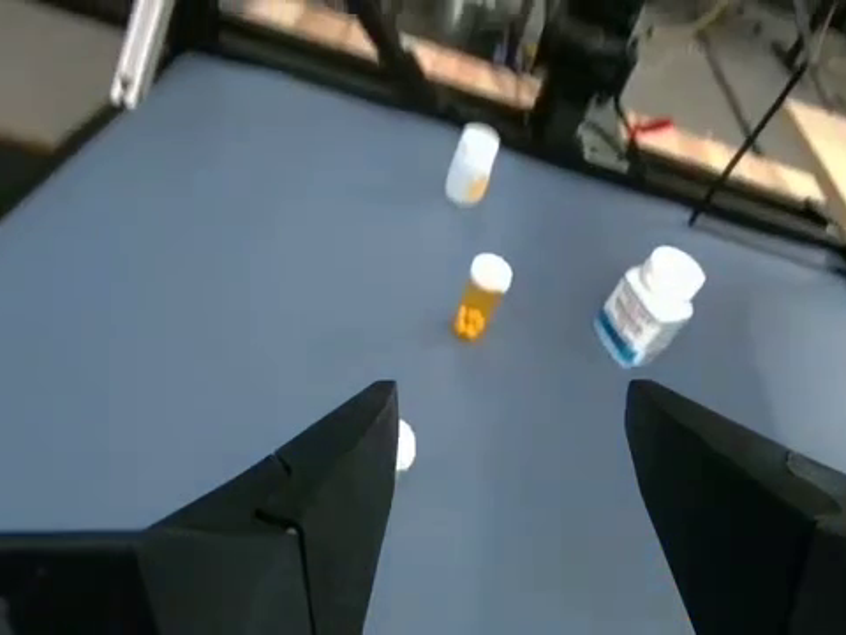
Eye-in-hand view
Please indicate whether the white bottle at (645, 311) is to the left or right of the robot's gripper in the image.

right

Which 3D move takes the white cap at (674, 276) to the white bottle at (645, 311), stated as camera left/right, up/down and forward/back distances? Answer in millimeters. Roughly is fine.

17 to the left, 24 down and 9 forward

